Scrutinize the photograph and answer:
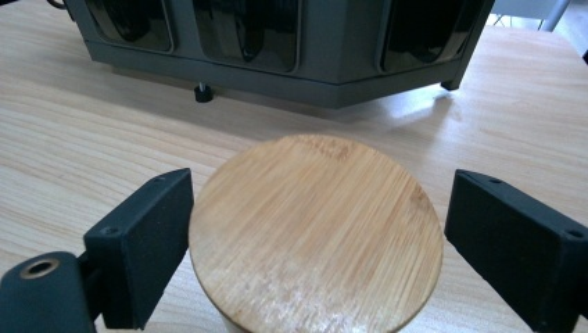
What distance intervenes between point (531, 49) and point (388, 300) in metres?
0.442

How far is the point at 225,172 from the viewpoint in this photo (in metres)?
0.086

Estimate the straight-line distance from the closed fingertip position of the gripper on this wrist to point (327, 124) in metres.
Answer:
0.151

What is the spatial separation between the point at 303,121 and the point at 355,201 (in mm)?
179

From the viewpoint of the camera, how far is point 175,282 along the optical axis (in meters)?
0.157

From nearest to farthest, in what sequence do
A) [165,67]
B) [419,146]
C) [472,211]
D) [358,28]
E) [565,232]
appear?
[565,232] → [472,211] → [358,28] → [419,146] → [165,67]

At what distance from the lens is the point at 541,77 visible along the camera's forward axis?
320mm

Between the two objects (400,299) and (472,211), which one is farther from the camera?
(472,211)

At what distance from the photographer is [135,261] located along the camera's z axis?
0.209ft

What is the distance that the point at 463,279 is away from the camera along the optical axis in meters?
0.161

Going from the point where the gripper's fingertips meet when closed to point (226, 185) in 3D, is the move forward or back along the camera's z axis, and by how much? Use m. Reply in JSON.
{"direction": "back", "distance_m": 0.032}

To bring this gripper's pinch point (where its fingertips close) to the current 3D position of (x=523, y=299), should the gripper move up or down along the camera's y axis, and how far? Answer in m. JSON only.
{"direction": "down", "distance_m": 0.025}

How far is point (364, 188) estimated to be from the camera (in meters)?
0.090

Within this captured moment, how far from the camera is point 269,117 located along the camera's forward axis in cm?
26.3

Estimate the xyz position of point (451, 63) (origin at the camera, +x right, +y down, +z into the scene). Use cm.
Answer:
(13.6, -8.8, 25.7)

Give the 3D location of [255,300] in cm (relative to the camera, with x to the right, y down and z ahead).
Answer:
(-0.7, 2.5, 5.6)

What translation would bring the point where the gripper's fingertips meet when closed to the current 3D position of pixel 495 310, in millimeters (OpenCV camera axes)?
(93, 66, 38)

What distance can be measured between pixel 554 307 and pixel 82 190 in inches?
9.50

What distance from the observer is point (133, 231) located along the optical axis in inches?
2.50

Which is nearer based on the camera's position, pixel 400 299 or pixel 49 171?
pixel 400 299

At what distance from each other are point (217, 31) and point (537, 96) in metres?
0.304

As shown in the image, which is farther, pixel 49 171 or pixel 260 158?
pixel 49 171

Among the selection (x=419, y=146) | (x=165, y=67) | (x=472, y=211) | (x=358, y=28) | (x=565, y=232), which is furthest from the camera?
(x=165, y=67)

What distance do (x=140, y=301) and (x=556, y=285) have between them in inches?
3.49

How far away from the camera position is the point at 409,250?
75 millimetres

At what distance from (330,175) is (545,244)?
0.176ft

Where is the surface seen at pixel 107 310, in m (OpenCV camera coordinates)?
(-0.039, 0.031, 0.063)
